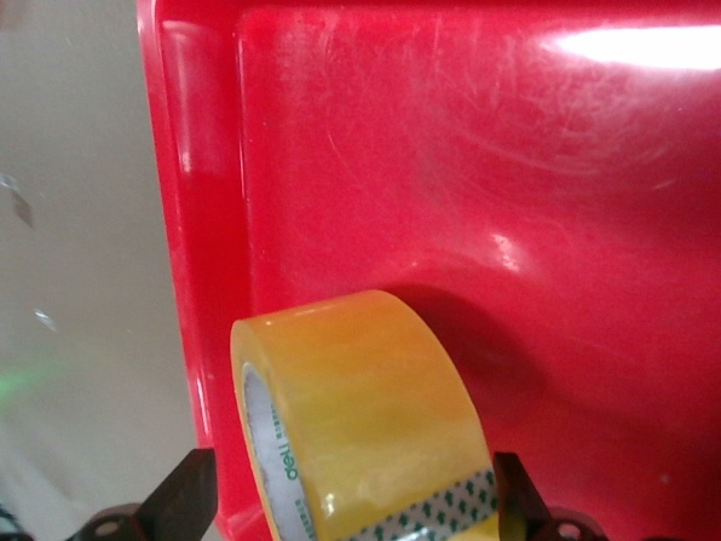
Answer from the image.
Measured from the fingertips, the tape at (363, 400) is 2 in away.
